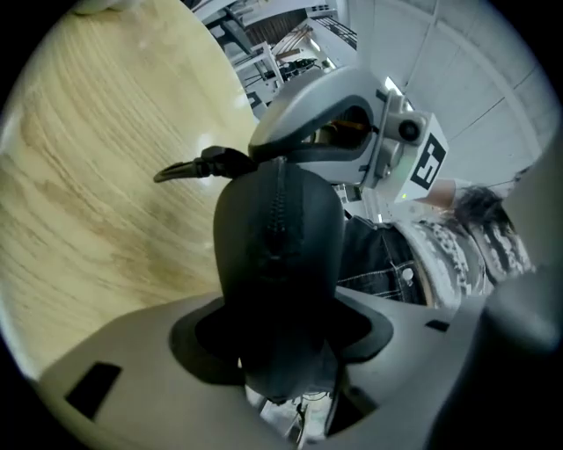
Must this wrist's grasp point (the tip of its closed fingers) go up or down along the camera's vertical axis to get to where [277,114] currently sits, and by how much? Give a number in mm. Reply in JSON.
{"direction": "up", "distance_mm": 122}

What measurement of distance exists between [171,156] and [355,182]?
18.1 centimetres

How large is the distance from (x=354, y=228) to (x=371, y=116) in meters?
0.183

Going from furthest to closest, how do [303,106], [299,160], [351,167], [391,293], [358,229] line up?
[358,229]
[391,293]
[351,167]
[299,160]
[303,106]

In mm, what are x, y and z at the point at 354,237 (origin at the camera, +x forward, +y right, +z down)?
(215, 126, 25)

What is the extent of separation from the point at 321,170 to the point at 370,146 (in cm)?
6.5

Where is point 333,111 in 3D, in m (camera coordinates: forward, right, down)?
(0.073, 0.037, -0.080)

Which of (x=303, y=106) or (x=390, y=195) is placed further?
(x=390, y=195)

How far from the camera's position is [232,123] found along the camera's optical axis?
0.603 ft

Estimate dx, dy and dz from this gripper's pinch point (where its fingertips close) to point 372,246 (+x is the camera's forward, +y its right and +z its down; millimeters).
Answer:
(83, 142, -15)

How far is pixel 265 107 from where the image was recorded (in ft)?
2.285

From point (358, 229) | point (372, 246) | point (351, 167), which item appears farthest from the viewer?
point (358, 229)

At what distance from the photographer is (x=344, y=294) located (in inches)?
2.55

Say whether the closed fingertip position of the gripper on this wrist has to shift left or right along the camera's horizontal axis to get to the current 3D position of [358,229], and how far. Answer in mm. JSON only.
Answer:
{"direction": "right", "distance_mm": 131}

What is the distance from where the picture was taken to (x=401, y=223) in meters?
0.189

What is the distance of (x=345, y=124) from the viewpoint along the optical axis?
0.357 feet

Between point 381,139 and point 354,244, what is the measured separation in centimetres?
16.3

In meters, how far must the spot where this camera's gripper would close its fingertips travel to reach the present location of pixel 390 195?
0.141

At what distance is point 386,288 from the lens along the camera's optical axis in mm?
150

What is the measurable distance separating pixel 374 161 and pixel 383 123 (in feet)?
0.135

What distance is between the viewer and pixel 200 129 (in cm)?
12.0

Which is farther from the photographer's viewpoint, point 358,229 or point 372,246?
point 358,229

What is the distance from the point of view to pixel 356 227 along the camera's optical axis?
22.5 cm

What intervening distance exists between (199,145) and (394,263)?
30.4 centimetres

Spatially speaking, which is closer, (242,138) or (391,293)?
(391,293)

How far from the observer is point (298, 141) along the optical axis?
81 mm

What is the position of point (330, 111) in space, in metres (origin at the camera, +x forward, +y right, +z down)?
(0.072, 0.033, -0.078)
